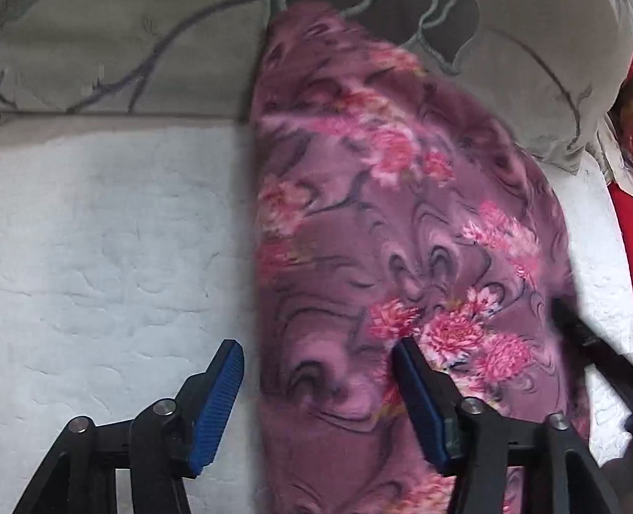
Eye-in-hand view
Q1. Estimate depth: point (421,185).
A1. about 141 millimeters

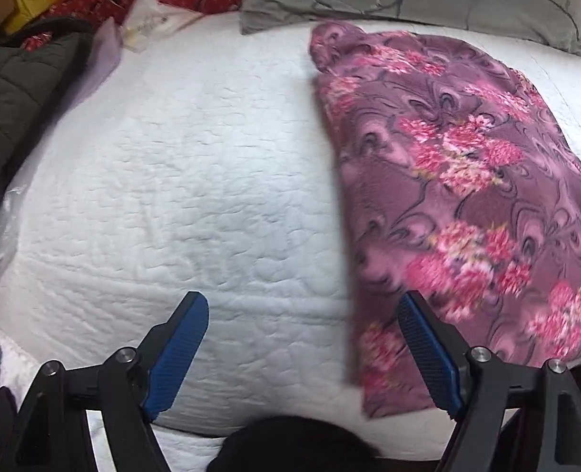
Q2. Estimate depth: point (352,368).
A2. about 158 millimeters

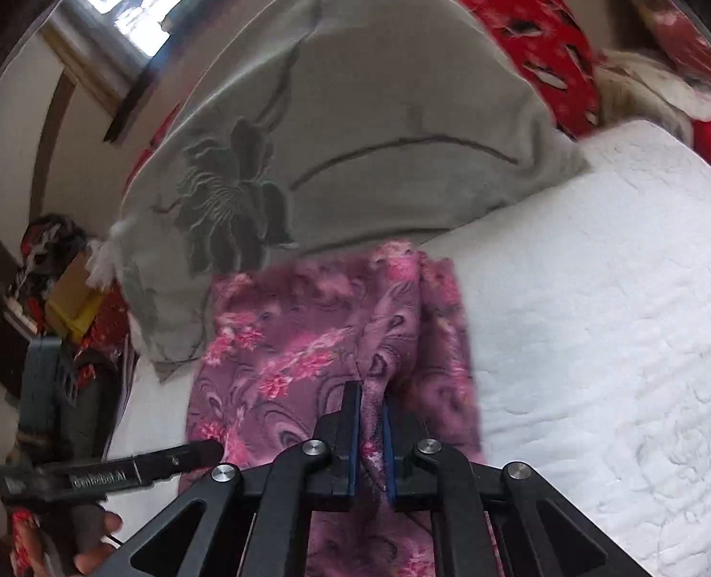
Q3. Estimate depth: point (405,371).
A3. about 119 millimeters

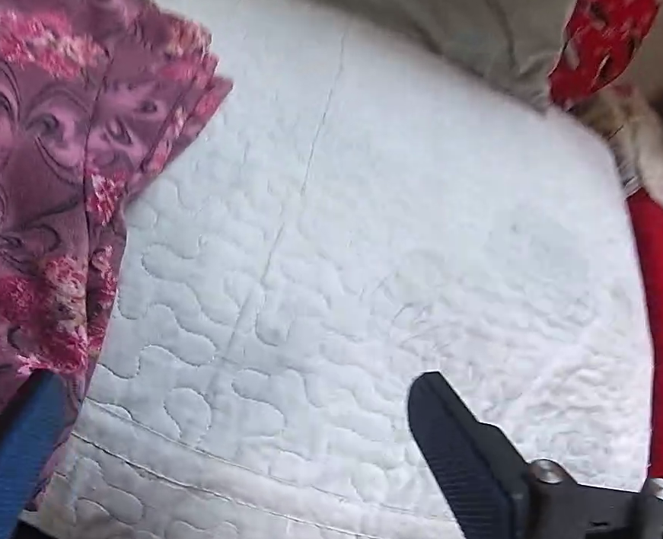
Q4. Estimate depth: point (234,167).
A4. about 247 millimeters

